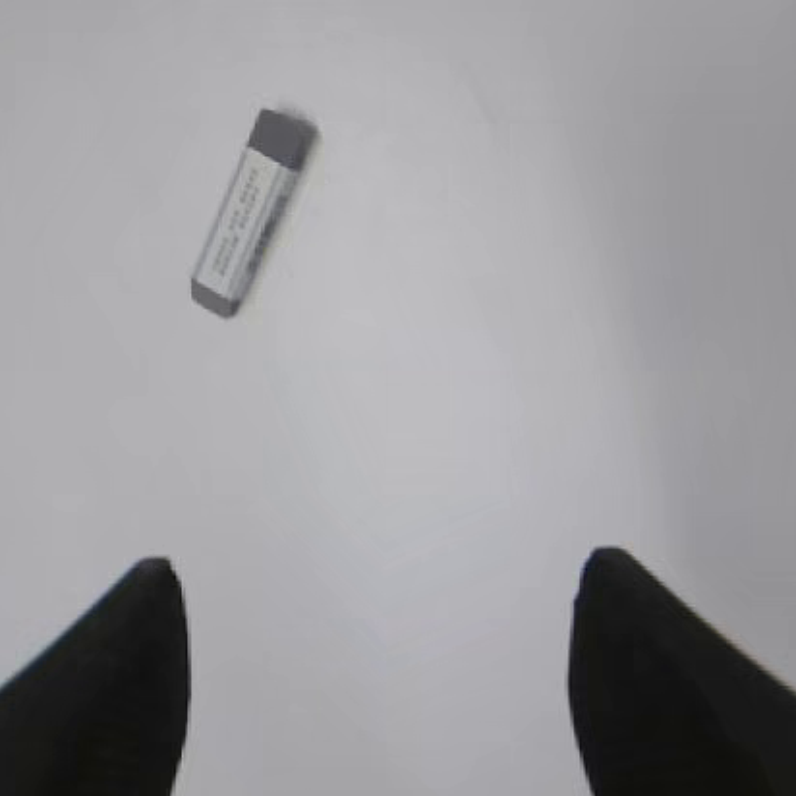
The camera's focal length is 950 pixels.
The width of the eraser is 1.7 centimetres.
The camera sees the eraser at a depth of 27.0 centimetres.
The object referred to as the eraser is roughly 6.1 centimetres long.
